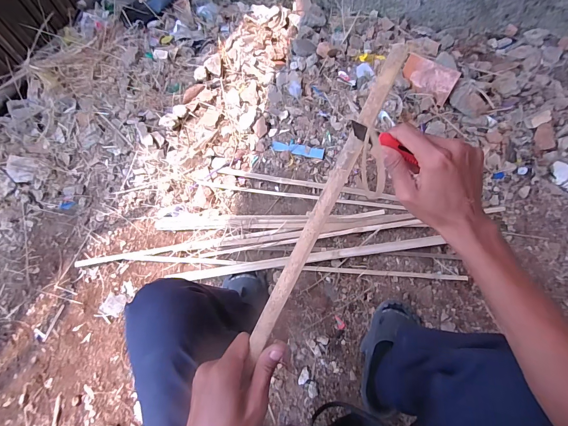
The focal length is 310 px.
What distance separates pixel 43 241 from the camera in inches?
41.18

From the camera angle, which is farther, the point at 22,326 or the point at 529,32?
the point at 529,32

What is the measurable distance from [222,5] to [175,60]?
1.233ft

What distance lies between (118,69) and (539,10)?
5.502 ft

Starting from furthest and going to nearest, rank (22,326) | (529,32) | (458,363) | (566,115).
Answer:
1. (529,32)
2. (566,115)
3. (22,326)
4. (458,363)

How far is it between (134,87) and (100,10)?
0.53m

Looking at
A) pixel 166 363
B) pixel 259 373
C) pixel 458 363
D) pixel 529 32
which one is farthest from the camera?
pixel 529 32

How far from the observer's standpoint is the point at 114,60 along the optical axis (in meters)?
1.28

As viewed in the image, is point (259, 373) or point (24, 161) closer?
point (259, 373)

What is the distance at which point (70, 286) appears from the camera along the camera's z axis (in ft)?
3.22

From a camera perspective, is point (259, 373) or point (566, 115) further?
point (566, 115)

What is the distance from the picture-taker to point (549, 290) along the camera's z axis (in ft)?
3.02

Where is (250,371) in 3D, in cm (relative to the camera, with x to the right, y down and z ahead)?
(-3.6, 17.2, 33.5)

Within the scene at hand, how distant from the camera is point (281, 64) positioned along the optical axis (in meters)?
1.25

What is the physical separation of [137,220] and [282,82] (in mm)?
746

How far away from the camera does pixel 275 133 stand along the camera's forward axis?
45.64 inches

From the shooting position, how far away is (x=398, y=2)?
1.29m

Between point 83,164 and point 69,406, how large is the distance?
80.1 centimetres

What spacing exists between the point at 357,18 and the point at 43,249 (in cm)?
149.5

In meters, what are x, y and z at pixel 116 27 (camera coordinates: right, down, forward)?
(-0.721, -0.801, 1.331)

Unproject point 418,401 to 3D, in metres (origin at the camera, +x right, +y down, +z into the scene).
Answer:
(0.233, 0.327, 0.534)

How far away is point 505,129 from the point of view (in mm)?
1084

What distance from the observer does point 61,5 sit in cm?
137.9
